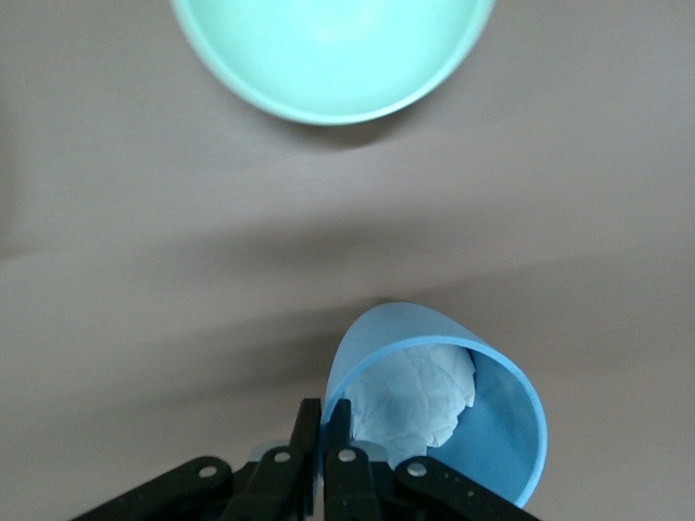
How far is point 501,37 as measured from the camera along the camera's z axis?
231 mm

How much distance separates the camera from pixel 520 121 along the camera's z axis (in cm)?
24.1

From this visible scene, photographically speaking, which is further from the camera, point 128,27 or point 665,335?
point 665,335

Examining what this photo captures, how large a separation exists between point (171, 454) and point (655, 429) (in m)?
0.329

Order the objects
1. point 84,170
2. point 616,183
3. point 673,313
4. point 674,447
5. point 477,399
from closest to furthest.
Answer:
point 477,399 → point 84,170 → point 616,183 → point 673,313 → point 674,447

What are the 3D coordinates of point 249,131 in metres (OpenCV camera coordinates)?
(-0.057, -0.074, 0.234)

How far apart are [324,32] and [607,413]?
0.986 ft

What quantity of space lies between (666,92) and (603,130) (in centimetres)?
4.1

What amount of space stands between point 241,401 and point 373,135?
0.182 m

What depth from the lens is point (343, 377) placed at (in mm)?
147

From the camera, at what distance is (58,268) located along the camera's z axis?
0.242 meters

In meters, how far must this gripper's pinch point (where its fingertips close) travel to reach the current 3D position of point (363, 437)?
0.051

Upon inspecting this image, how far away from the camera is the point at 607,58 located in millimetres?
237

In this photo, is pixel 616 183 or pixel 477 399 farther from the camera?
pixel 616 183

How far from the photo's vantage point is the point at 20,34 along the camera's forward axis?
0.711 ft

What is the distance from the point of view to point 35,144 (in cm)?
22.8

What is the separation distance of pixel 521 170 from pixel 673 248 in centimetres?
11.4

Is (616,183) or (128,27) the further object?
(616,183)

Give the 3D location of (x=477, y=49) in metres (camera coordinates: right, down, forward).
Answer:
(0.070, -0.120, 0.232)

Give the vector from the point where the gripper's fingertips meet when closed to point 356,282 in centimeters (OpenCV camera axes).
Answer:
(1.4, -5.2, 9.1)

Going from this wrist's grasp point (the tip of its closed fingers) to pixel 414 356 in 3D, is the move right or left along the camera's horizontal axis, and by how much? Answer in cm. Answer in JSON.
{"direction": "right", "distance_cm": 4.2}

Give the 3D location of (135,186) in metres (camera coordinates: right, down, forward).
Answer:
(-0.121, -0.045, 0.235)

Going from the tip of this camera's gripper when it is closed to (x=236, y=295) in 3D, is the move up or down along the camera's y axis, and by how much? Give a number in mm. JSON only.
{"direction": "up", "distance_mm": 44}

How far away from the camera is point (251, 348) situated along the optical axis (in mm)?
259

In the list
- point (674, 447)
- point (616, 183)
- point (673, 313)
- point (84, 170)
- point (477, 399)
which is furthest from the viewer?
point (674, 447)

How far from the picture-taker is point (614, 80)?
0.240 meters

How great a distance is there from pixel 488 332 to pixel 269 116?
7.30 inches
